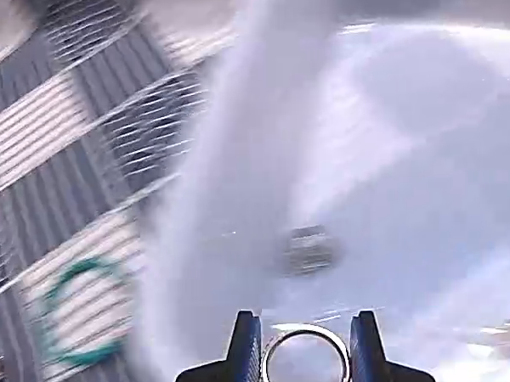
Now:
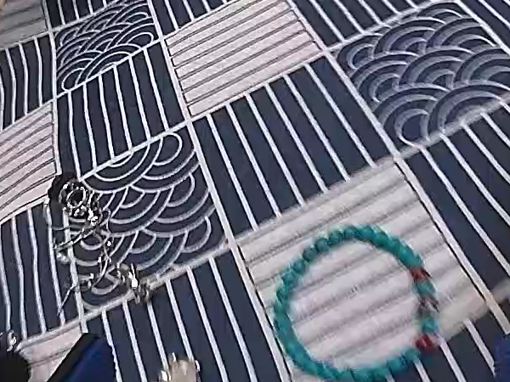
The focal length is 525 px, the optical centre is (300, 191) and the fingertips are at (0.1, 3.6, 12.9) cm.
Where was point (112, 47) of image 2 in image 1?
out of view
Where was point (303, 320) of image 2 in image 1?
[53, 326]
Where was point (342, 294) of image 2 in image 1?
[79, 306]
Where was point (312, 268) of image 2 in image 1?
[62, 291]
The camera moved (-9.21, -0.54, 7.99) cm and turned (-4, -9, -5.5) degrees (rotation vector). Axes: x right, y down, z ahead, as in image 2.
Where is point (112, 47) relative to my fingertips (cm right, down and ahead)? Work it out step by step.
Same point in image 1: out of view, so can't triangulate
Depth ≈ 30.2 cm
Right of the camera ≈ -11.6 cm
Down from the camera ≈ -8.9 cm
From the fingertips = (right, down, depth) - fingertips = (-11.6, -8.9, 30.2) - (0.1, 3.6, 12.9) = (-11.7, -12.5, 17.3) cm
Is that point where the fingertips would close? no
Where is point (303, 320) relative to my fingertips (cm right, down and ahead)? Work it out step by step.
Same point in image 1: (53, 326)
Lens distortion: too large to triangulate
Depth ≈ 18.6 cm
Right of the camera = (x - centre x) · depth / focal length = (303 - 300) · 18.6 / 525 = 0.1 cm
Down from the camera = (y - centre y) · depth / focal length = (320 - 191) · 18.6 / 525 = 4.6 cm
From the fingertips = (right, down, depth) - fingertips = (0.1, 4.6, 18.6) - (0.1, 3.6, 12.9) = (0.0, 1.0, 5.7) cm
Is that point where the fingertips would close? no
